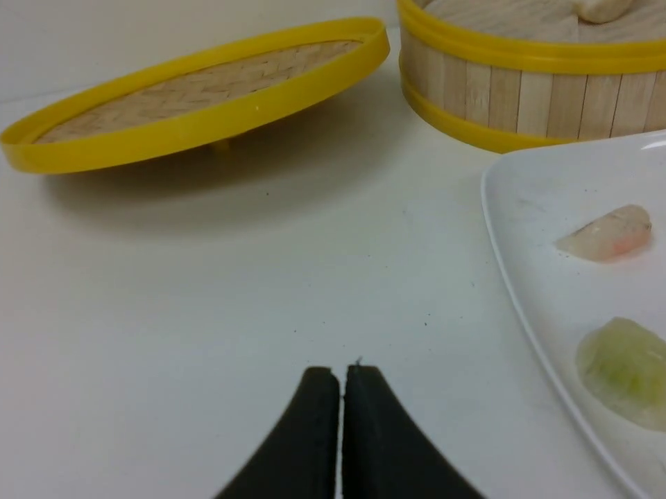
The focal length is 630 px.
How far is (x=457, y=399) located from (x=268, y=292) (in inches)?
4.56

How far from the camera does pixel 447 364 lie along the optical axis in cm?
28.3

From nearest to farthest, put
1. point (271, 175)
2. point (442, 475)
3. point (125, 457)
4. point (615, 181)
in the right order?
point (442, 475)
point (125, 457)
point (615, 181)
point (271, 175)

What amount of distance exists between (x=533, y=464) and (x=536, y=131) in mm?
216

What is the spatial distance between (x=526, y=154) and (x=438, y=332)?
0.411 feet

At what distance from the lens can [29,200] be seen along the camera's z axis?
42.6cm

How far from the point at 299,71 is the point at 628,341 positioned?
28.9cm

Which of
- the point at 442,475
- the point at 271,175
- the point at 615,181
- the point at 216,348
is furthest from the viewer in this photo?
the point at 271,175

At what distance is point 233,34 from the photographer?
1.805 ft

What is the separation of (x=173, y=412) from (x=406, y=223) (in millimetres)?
167

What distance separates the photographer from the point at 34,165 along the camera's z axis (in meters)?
0.337

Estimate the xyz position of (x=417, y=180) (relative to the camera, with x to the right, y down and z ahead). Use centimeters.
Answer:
(5.3, -4.4, 39.6)

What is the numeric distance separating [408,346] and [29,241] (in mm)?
248

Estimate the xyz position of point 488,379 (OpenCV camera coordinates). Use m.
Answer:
(0.068, 0.057, 0.274)

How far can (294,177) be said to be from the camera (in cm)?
41.3

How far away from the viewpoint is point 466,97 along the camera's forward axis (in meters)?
0.400

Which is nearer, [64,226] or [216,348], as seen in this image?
[216,348]

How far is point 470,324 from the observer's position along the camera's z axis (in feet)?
0.982

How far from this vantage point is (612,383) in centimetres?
25.0

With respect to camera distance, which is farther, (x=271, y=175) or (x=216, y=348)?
(x=271, y=175)

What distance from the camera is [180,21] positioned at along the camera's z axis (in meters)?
0.535

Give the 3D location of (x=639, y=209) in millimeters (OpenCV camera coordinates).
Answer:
(156, -20, 323)

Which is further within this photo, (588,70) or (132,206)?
(132,206)
